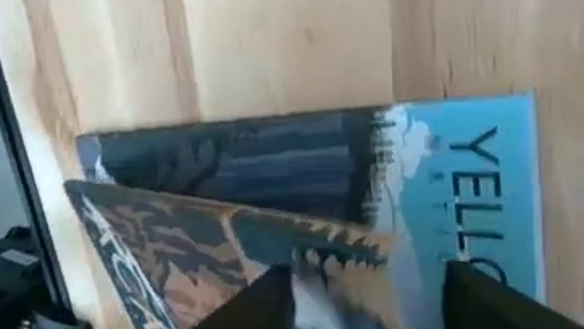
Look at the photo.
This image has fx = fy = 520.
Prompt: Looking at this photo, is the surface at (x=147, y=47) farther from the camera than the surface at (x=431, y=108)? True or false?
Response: True

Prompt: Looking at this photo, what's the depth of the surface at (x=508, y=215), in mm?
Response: 160 mm

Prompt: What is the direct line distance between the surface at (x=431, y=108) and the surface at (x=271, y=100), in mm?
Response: 66 mm

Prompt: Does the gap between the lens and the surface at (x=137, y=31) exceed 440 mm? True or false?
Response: False

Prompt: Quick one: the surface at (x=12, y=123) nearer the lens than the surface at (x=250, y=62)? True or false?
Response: False

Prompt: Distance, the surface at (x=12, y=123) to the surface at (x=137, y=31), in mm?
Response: 125 mm

